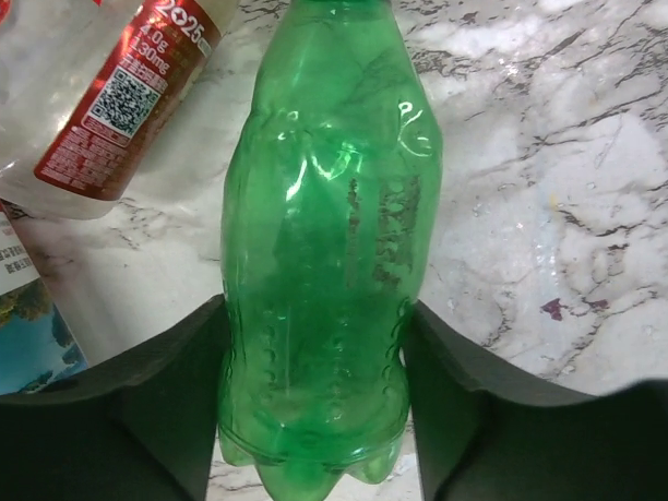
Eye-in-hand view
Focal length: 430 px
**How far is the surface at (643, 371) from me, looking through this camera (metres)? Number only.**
0.166

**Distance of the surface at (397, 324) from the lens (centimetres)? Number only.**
12.1

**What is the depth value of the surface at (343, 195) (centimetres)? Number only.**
10.4

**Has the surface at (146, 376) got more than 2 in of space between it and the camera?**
Yes

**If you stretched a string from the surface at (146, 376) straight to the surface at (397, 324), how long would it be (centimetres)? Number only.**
6.7

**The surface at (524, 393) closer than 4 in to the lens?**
Yes

